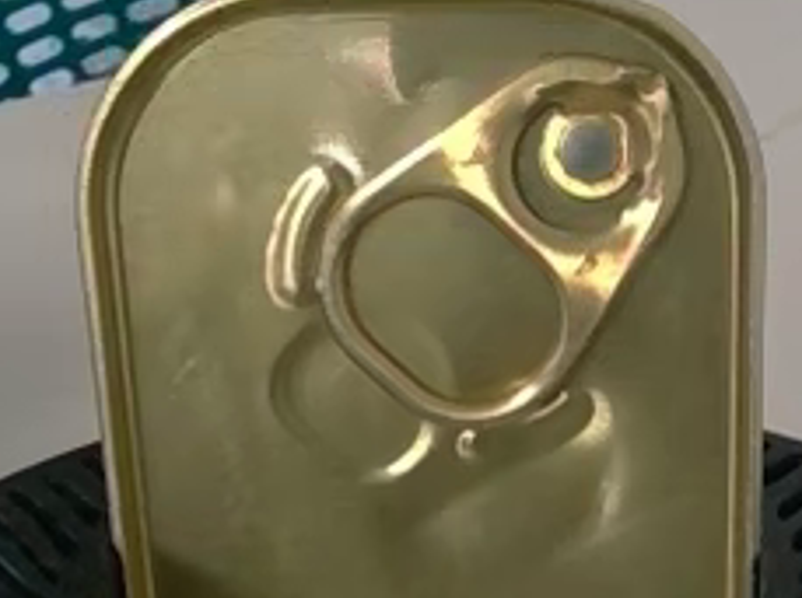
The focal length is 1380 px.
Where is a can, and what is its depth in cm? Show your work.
Pixel: (425, 260)
Edge pixels: (117, 526), (754, 526)
Apparent size = 754 - 117 = 637 px
Real size ≈ 4.8 cm
Depth = focal length · real size / apparent size = 1380 · 4.8 / 637 = 10.4 cm
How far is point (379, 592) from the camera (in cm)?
10.6
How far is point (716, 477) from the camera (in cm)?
10.4
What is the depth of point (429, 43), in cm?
9.9
